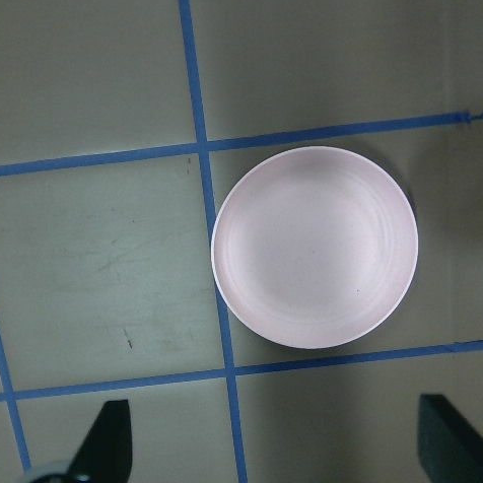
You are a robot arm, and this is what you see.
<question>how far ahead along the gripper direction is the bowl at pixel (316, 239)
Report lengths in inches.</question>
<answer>Counting only the direction the gripper points, the bowl at pixel (316, 239) is ahead of the jaw tips by 12.5in.</answer>
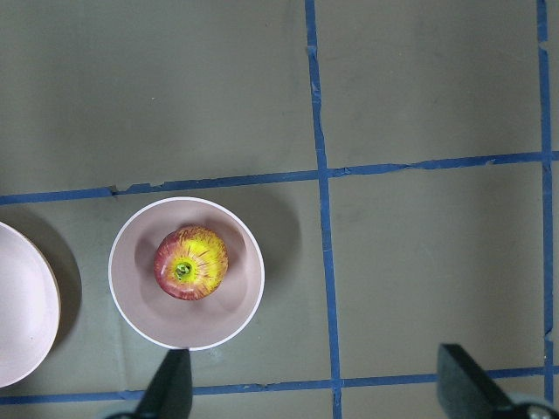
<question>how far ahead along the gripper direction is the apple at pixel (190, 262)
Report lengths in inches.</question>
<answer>Counting only the direction the gripper points, the apple at pixel (190, 262) is ahead of the jaw tips by 8.8in.</answer>
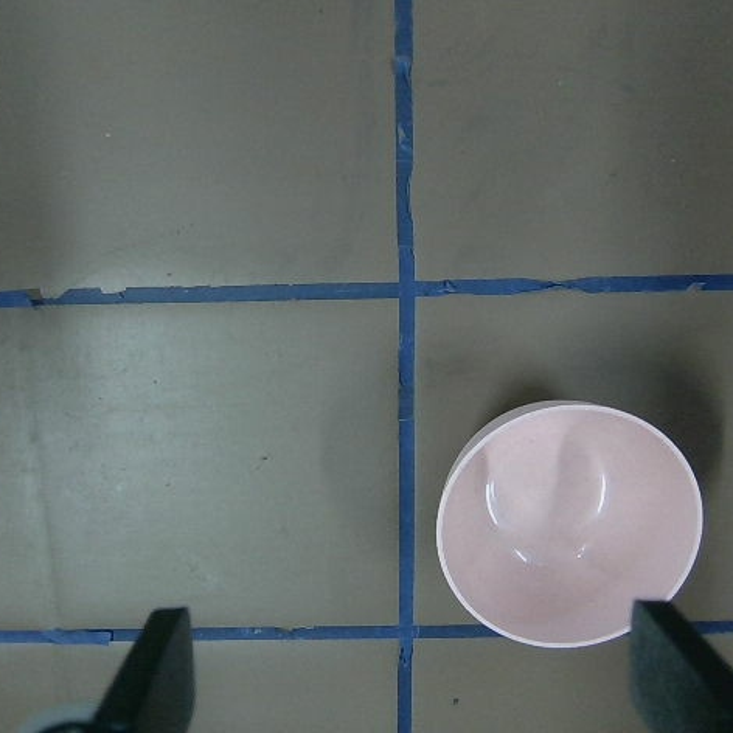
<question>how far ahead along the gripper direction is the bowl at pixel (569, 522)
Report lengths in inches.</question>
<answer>Counting only the direction the gripper points, the bowl at pixel (569, 522) is ahead of the jaw tips by 12.1in.</answer>
